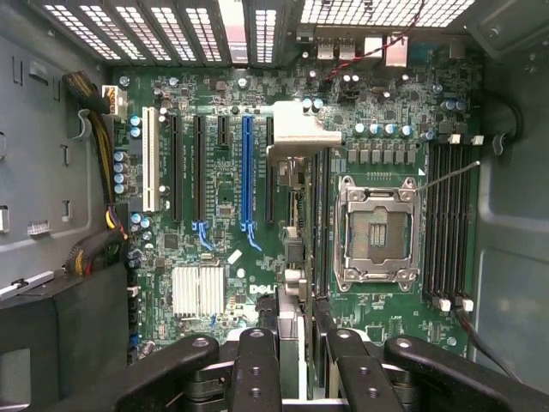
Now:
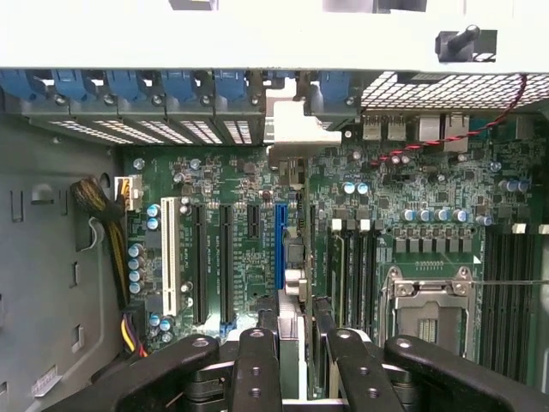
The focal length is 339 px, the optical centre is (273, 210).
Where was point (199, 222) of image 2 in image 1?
[175, 130]
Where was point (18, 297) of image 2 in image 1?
[17, 145]
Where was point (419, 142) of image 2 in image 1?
[365, 60]
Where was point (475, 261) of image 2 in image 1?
[420, 173]
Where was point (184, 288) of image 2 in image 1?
[161, 189]
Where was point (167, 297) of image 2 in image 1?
[147, 195]
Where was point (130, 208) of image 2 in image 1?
[115, 113]
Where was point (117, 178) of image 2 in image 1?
[104, 86]
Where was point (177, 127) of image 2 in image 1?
[150, 22]
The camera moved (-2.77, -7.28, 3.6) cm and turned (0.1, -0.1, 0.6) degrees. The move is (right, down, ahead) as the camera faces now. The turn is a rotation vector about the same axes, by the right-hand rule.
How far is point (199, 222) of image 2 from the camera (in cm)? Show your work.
Match in image 1: (175, 130)
Lens distortion: small
Corrected for the turn = (175, 130) rotated by (-0.1, 0.1, -0.6) degrees = (175, 132)
Parallax in y = 132 − 222 = -90 px
Pixels from centre = 132 − 210 = -78 px
Depth = (focal length × move down − pixels from centre × move ahead) ÷ parallax = (339 × (-7.28) − (-78) × 3.6) ÷ (-90) = (-2467.92 − (-280.8)) ÷ (-90) = -2187.12 ÷ (-90) = 24.3 cm
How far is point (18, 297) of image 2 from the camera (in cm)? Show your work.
Match in image 1: (17, 145)
Lens distortion: small
Corrected for the turn = (17, 145) rotated by (-0.1, 0.1, -0.6) degrees = (17, 148)
Parallax in y = 148 − 297 = -149 px
Pixels from centre = 148 − 210 = -62 px
Depth = (focal length × move down − pixels from centre × move ahead) ÷ parallax = (339 × (-7.28) − (-62) × 3.6) ÷ (-149) = (-2467.92 − (-223.2)) ÷ (-149) = -2244.72 ÷ (-149) = 15.1 cm
